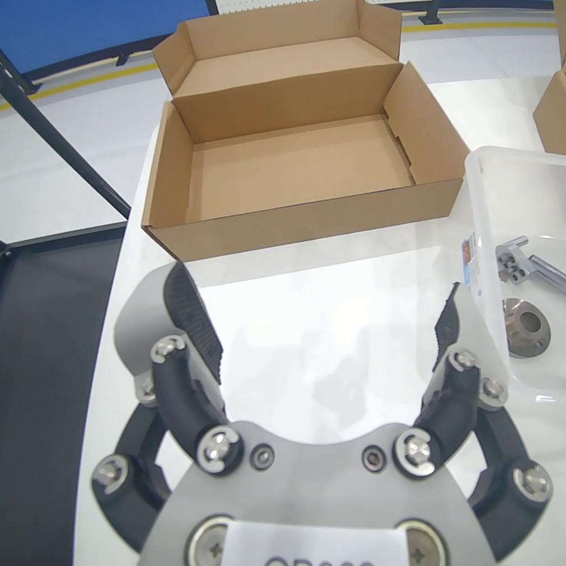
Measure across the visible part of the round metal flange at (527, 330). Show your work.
Real size ≈ 5.1 cm
Endpoints: (524, 301), (531, 357)
Size in pixels = √((531 − 524)² + (357 − 301)²) = 56 px
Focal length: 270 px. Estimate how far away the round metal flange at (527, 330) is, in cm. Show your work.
Distance = focal length × real size / size in pixels = 270 × 5.1 / 56 = 24.6 cm
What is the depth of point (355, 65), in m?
0.348
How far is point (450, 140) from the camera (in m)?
0.273
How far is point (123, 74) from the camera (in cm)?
141.0
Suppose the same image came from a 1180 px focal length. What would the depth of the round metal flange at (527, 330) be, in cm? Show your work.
Distance = focal length × real size / size in pixels = 1180 × 5.1 / 56 = 107.5 cm
